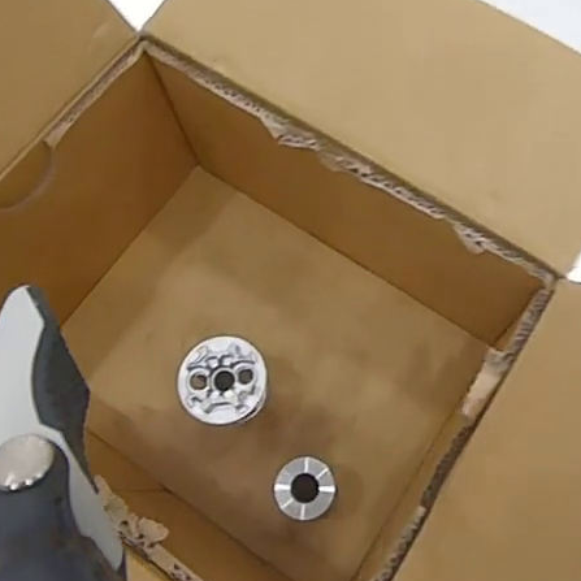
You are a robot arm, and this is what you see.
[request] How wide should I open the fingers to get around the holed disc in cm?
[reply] About 5.8 cm
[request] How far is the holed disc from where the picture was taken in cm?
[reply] About 41.5 cm
